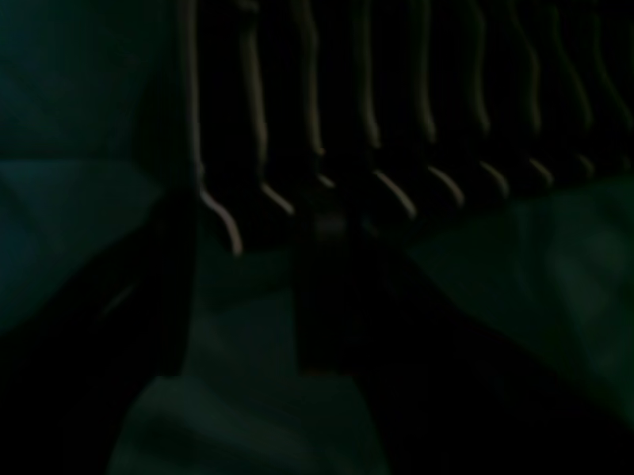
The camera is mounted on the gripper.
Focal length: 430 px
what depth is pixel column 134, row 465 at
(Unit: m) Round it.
0.16 metres
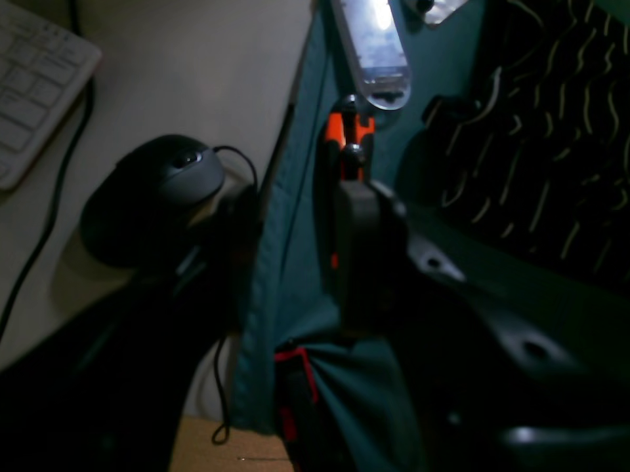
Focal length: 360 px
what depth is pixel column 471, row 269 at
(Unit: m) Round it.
0.29 metres
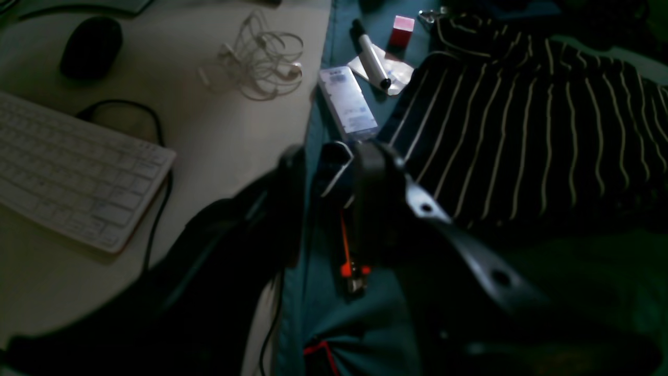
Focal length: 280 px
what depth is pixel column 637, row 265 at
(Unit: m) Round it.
0.31 metres
